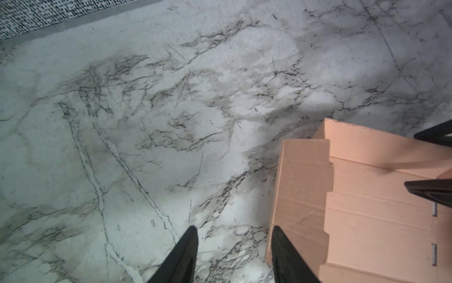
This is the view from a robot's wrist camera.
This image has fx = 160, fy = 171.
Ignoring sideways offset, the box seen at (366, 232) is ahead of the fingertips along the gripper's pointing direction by 0.042 m.
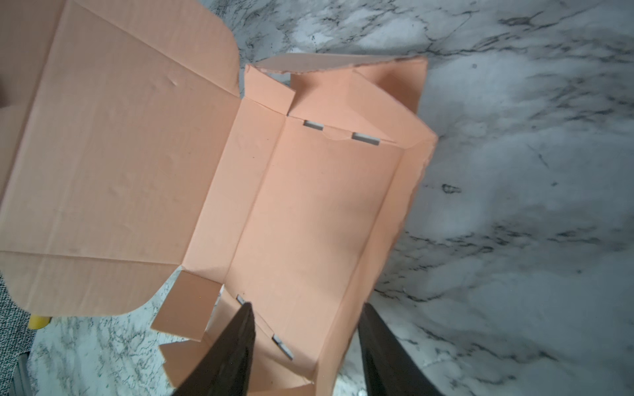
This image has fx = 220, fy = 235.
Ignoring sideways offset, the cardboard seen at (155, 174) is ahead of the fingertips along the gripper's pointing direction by 0.060 m.
